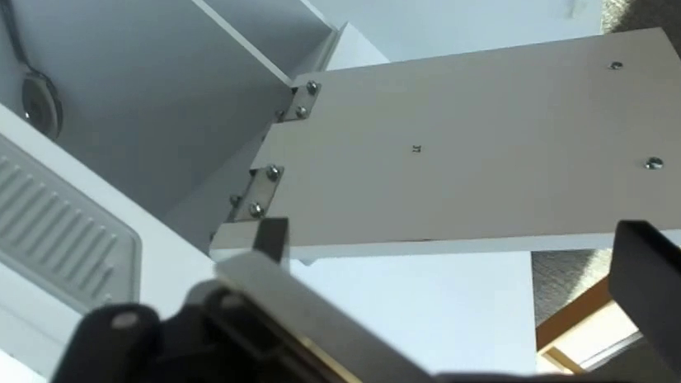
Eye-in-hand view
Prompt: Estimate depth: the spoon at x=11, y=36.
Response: 44.9 cm

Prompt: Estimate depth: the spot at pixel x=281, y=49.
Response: 54.1 cm

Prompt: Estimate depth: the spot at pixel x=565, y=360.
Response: 176.6 cm

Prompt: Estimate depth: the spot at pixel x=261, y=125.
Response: 45.9 cm

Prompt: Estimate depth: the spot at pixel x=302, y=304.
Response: 10.5 cm

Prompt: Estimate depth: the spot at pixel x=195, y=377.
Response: 10.9 cm

